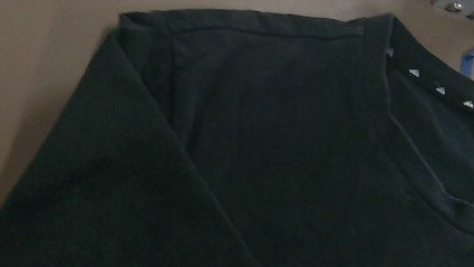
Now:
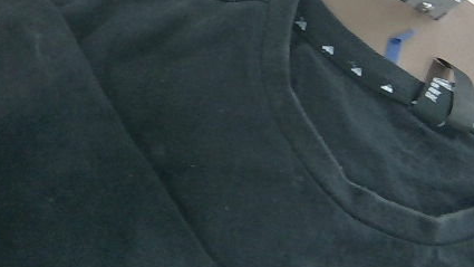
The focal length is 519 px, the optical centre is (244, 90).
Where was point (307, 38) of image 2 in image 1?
[395, 64]
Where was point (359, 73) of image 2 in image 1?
[443, 92]
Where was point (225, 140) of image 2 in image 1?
[344, 169]
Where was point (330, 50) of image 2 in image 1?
[416, 73]
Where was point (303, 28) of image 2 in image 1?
[391, 55]
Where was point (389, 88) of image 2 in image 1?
[471, 104]
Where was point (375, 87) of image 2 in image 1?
[457, 104]
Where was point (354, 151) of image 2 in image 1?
[448, 166]
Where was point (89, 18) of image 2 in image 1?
[218, 70]
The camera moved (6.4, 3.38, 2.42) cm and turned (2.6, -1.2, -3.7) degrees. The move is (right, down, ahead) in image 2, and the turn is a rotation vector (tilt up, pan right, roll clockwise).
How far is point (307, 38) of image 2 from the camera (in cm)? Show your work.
Match in image 1: (395, 64)
Lens distortion: small
With the camera's turn undone = (395, 64) rotated by (-2.6, 1.2, 3.7) degrees = (407, 98)
Parallax in x = 407 − 307 = 100 px
Pixels from centre = 407 − 244 = 163 px
Depth = (focal length × move right − pixels from centre × move ahead) / parallax = (519 × 6.4 − 163 × 2.42) / 100 = (3321.6 − 394.46) / 100 = 2927.14 / 100 = 29.3 cm
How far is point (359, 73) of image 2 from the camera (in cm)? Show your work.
Match in image 1: (443, 92)
Lens distortion: small
With the camera's turn undone = (443, 92) rotated by (-2.6, 1.2, 3.7) degrees = (455, 129)
Parallax in x = 455 − 359 = 96 px
Pixels from centre = 455 − 244 = 211 px
Depth = (focal length × move right − pixels from centre × move ahead) / parallax = (519 × 6.4 − 211 × 2.42) / 96 = (3321.6 − 510.62) / 96 = 2810.98 / 96 = 29.3 cm
